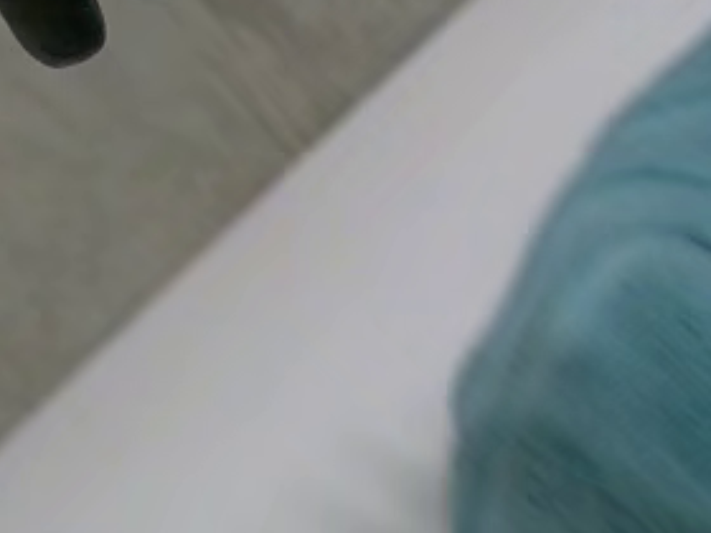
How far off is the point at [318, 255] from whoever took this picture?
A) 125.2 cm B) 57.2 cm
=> B
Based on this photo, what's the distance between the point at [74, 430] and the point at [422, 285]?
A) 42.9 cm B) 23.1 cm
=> B
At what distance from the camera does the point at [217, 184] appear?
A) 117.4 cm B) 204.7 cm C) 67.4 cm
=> C
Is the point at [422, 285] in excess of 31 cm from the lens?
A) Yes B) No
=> A
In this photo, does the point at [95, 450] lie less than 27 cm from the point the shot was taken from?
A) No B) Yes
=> A
